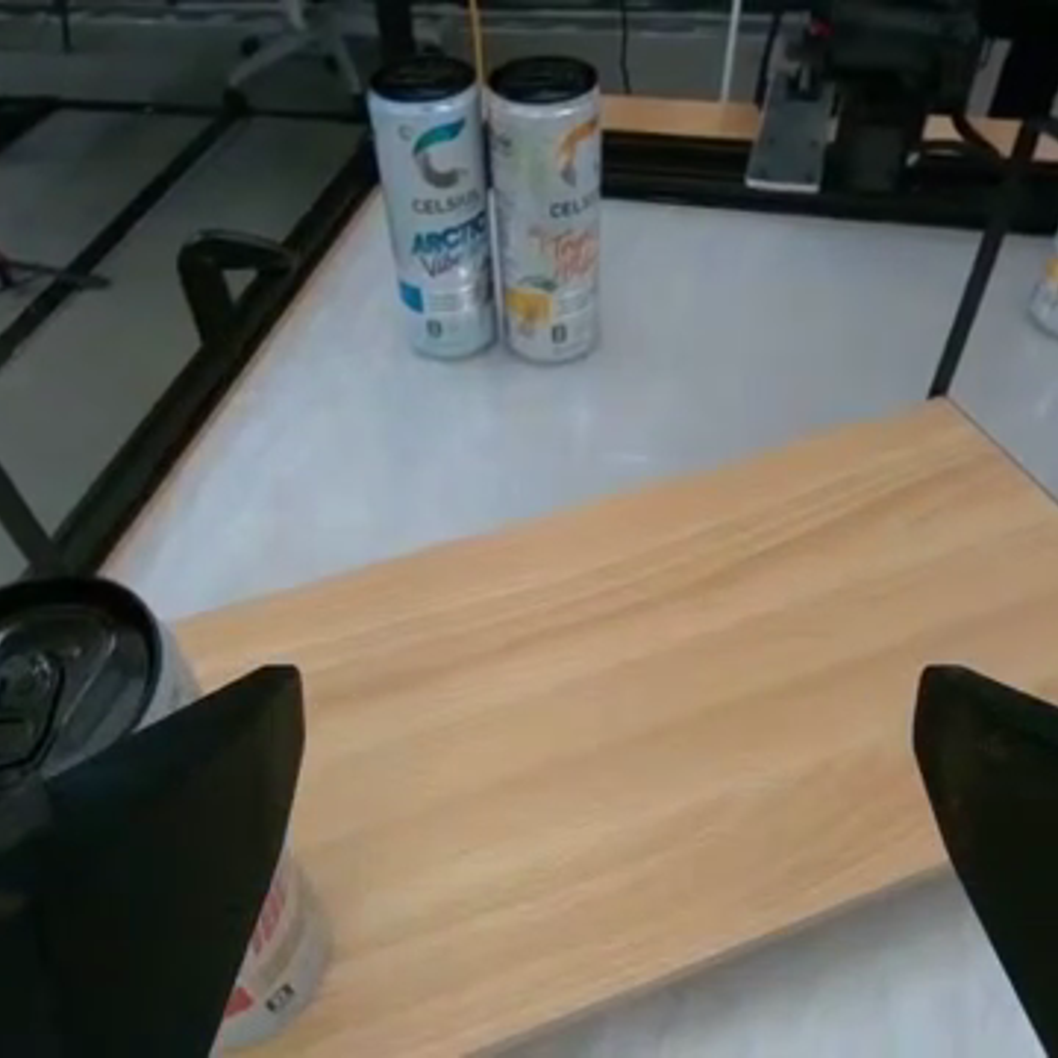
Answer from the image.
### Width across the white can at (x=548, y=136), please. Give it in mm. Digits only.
53

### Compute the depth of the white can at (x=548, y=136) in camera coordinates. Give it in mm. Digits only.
466

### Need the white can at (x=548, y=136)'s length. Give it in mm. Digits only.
161

